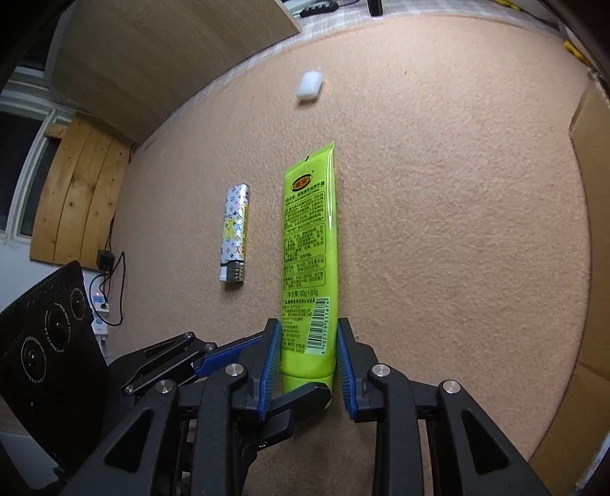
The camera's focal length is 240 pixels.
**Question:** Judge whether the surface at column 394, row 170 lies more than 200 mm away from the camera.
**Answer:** no

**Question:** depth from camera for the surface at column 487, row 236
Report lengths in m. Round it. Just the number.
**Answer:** 0.10

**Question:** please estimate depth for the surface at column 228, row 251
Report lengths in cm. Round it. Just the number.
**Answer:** 18

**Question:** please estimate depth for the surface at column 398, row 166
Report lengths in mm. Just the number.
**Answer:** 127

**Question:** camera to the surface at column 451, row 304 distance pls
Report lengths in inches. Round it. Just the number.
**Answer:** 4

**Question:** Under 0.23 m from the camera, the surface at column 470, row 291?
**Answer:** yes

